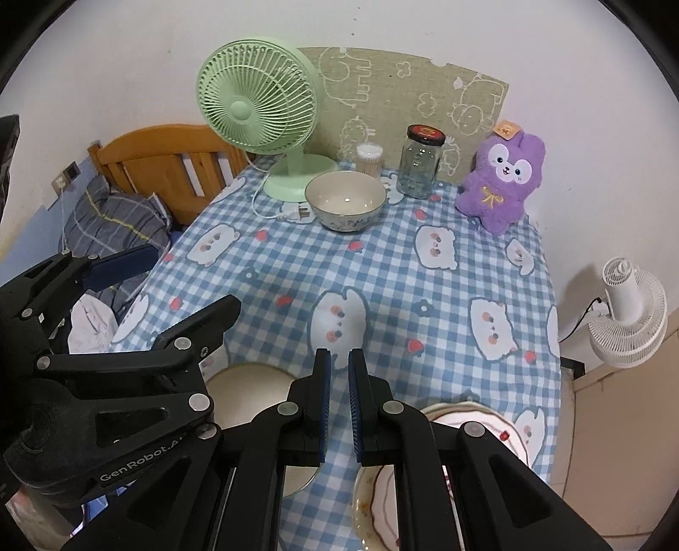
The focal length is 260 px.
Question: How far does the camera sit from the bowl located at x=347, y=199?
Answer: About 43.3cm

Question: How far does the camera sit from the purple plush toy located at x=508, y=173?
Answer: About 36.3cm

Question: How wide must the gripper open to fit around the bowl located at x=347, y=199?
Answer: About 12.3cm

